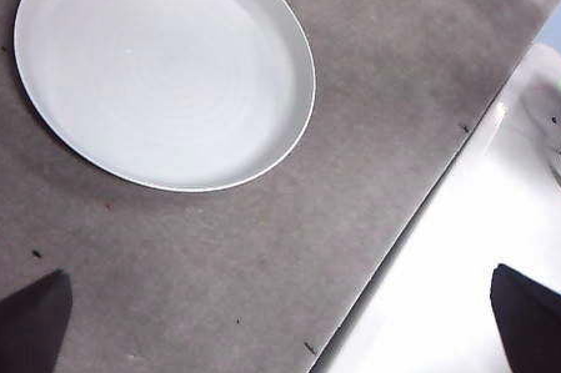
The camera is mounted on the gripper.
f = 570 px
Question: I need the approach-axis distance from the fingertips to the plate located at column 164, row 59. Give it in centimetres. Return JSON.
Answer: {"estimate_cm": 26}

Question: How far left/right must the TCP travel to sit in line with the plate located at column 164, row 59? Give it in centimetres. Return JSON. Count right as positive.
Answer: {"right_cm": -8}

